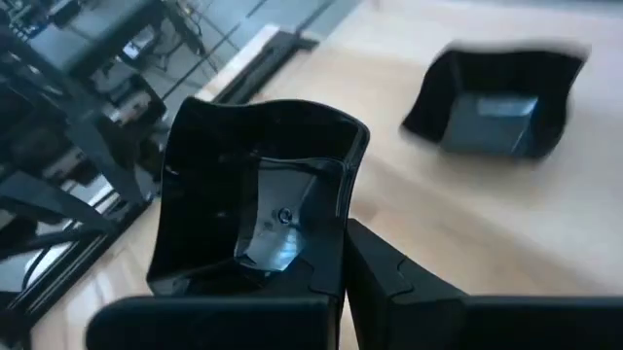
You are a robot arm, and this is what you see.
Between the surface at (229, 228) and the surface at (605, 246), the one that lies farther from the camera is the surface at (605, 246).
The photo places the surface at (31, 163) at a depth of twenty-four centimetres.
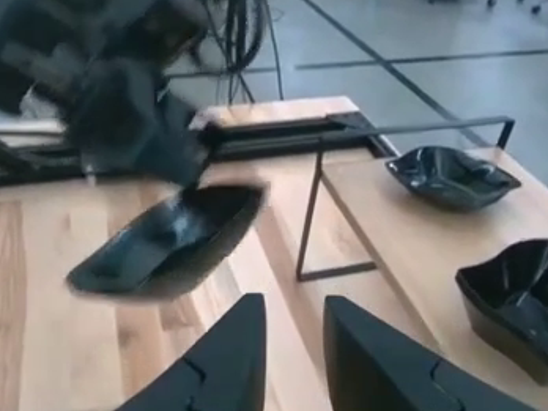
Between the surface at (240, 367) and the surface at (240, 219), the one that lies farther from the camera is the surface at (240, 219).
The photo places the surface at (82, 399) at a depth of forty-three centimetres.
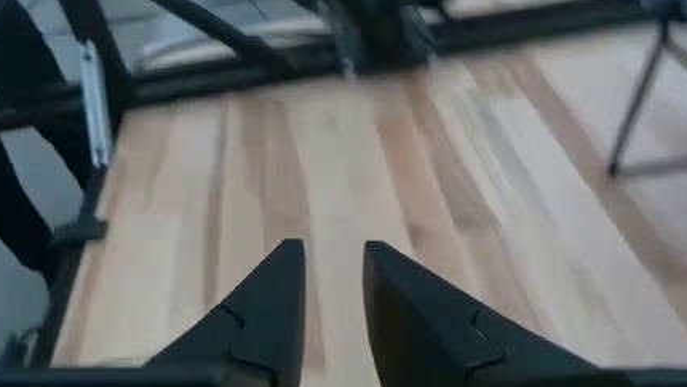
Between the surface at (237, 213) and the surface at (563, 317), the one that lies farther from the camera is the surface at (237, 213).
The photo places the surface at (115, 248) at a depth of fifty centimetres.
